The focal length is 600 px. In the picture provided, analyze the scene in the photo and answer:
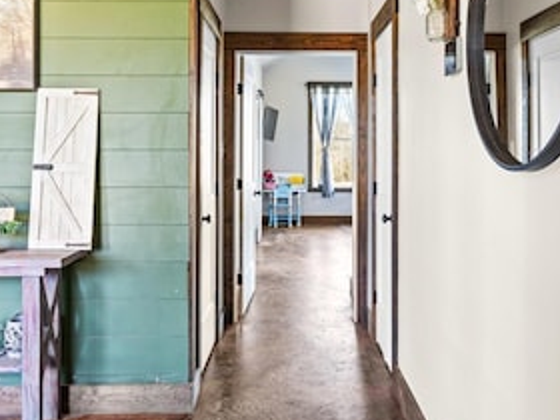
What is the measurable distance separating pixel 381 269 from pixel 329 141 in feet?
22.0

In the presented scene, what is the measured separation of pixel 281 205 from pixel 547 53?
8.88 meters

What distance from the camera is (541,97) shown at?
1389 millimetres

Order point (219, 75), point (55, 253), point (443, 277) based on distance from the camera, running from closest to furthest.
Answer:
point (443, 277), point (55, 253), point (219, 75)

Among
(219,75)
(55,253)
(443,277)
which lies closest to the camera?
(443,277)

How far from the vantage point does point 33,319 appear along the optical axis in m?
2.86

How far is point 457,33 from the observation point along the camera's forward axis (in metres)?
2.05

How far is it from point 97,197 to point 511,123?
7.16 ft

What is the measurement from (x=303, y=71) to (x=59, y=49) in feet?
25.3

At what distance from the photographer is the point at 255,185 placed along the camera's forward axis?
5.74 m

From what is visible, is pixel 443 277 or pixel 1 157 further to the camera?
pixel 1 157

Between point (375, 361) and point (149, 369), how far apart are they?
142cm

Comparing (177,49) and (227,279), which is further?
(227,279)

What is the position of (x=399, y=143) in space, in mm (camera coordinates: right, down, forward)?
(661, -378, 3262)

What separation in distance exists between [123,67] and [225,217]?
5.65ft

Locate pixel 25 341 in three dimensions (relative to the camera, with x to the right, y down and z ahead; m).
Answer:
(-1.16, 0.58, 2.86)

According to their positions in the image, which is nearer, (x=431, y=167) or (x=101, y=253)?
(x=431, y=167)

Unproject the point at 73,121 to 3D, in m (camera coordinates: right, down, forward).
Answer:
(-1.04, -0.46, 3.03)

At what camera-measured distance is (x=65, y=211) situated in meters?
3.05

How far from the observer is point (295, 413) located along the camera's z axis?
3.16 metres

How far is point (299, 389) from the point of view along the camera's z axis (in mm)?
3450

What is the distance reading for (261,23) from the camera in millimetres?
4491

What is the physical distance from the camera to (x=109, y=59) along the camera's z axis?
3032 millimetres
